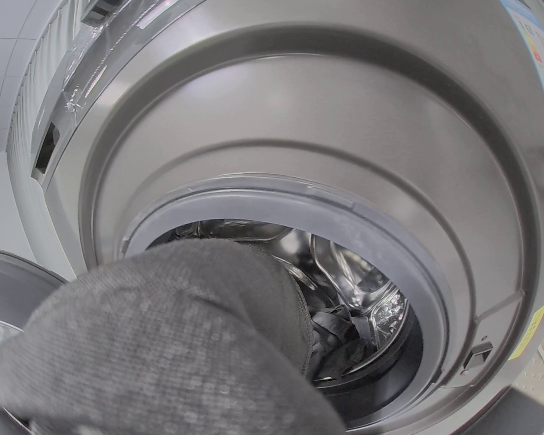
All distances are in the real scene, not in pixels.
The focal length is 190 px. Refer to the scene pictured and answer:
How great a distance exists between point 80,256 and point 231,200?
0.817 ft

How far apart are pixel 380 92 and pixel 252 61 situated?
0.06m

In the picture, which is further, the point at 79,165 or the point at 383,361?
the point at 383,361

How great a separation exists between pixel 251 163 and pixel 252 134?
0.046ft

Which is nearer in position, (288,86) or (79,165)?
(288,86)

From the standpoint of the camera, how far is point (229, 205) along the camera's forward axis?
3.88 inches

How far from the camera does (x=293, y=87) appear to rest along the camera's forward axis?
77 millimetres

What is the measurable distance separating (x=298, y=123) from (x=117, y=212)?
0.523ft

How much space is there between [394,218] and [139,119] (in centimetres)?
15.4

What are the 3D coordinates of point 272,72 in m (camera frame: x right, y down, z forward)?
(0.002, -0.066, 0.076)

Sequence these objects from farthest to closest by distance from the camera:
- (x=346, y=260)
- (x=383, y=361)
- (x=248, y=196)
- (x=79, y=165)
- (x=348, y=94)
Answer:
(x=346, y=260)
(x=383, y=361)
(x=79, y=165)
(x=248, y=196)
(x=348, y=94)

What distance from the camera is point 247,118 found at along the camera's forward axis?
0.287 feet

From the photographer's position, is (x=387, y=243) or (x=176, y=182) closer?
(x=387, y=243)

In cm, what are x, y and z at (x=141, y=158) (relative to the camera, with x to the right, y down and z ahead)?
(-8.7, -4.3, 11.0)

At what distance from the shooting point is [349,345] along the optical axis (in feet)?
0.85

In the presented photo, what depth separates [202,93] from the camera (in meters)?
0.09

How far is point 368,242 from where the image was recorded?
86 millimetres

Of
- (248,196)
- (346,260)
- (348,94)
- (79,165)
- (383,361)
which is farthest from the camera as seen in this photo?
(346,260)

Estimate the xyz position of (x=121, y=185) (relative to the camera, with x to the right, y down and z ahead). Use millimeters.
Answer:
(-118, -29, 123)

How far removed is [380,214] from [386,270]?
0.093ft

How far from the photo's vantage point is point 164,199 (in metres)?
0.11

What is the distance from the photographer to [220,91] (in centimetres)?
8.4

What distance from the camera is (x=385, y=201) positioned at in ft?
0.27
